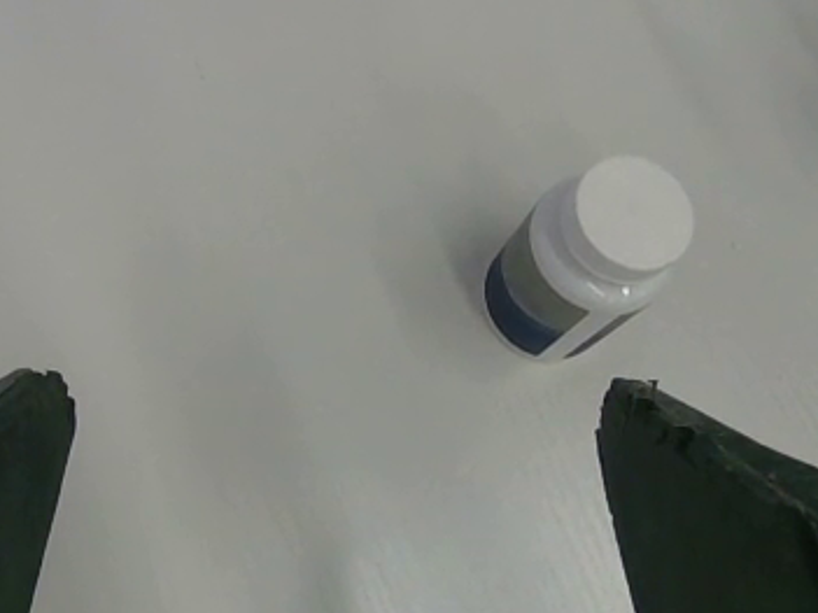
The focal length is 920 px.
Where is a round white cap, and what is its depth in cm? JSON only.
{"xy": [632, 229], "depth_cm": 27.7}
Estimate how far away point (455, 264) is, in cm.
35.9
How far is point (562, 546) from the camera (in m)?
0.33
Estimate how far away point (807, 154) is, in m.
0.40
